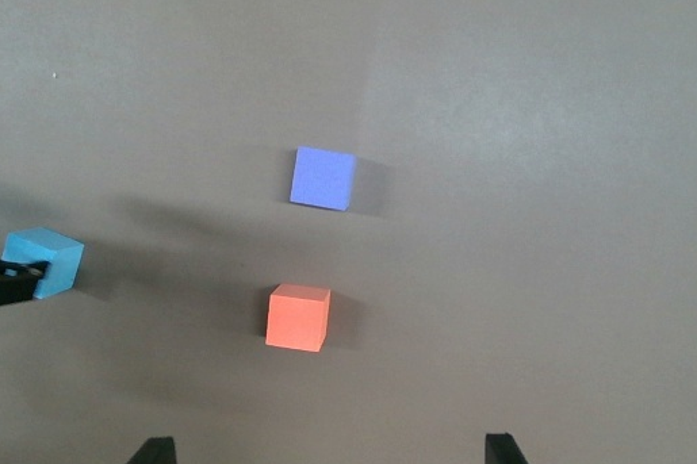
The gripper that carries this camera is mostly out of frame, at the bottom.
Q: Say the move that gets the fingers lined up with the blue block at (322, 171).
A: 0.032 meters to the left and 0.101 meters up should do it.
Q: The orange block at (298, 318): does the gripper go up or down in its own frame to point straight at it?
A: In gripper coordinates, pointing straight at the orange block at (298, 318) requires the gripper to move down.
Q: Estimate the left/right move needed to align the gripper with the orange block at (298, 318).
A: Roughly 0.062 meters to the left.
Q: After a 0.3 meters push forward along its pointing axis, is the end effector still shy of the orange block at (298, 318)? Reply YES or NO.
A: YES
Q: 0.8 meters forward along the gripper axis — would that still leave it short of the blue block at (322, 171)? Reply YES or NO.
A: NO
